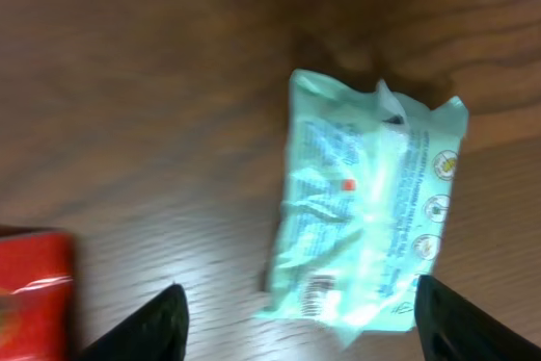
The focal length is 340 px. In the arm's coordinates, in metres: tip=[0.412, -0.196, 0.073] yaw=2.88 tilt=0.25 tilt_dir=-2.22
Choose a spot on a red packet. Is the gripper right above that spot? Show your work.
Red packet: pixel (11, 302)
Spot straight below the gripper: (280, 228)
Error right in the picture ~ -0.124 m
Error up in the picture ~ -0.031 m
Picture right, in the arm's axes = (cos(yaw), sin(yaw)) = (cos(2.88), sin(2.88)) = (-0.966, 0.259)
Picture up, in the arm's axes = (-sin(yaw), cos(yaw)) = (-0.259, -0.966)
Move = error right * picture right + error up * picture up = -0.124 * (-0.966, 0.259) + (-0.031) * (-0.259, -0.966) = (0.128, -0.002) m
New position = tip + move = (0.412, -0.196) + (0.128, -0.002) = (0.540, -0.198) m
Distance to move = sqrt(0.128**2 + (-0.002)**2) = 0.128 m
Lined up (within 0.02 m)? 0.128 >= 0.02, so no
